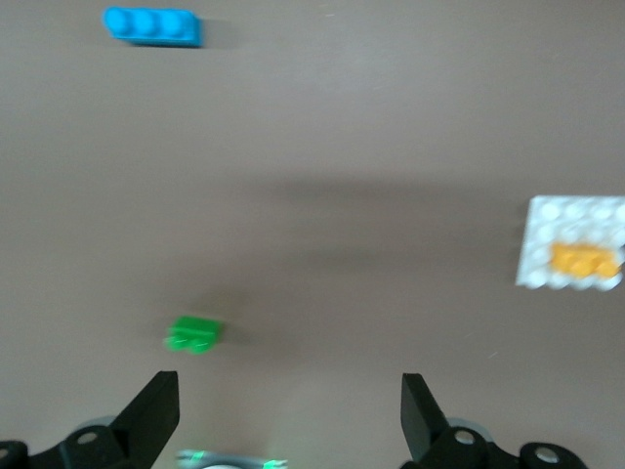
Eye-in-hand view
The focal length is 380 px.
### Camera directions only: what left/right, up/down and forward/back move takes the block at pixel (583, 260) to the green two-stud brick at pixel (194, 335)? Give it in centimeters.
left: 51.8 cm, down: 11.8 cm, forward: 9.7 cm

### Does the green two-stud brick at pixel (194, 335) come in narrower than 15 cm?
yes

